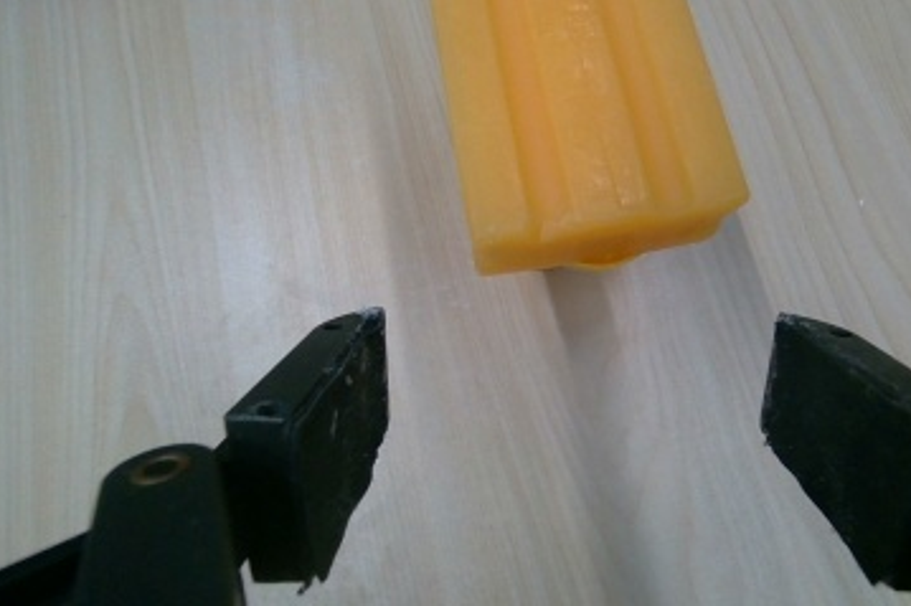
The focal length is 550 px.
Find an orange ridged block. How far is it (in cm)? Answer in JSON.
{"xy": [602, 181], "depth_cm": 13.7}
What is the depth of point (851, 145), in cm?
24.1
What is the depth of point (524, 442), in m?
0.204
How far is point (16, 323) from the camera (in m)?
0.212
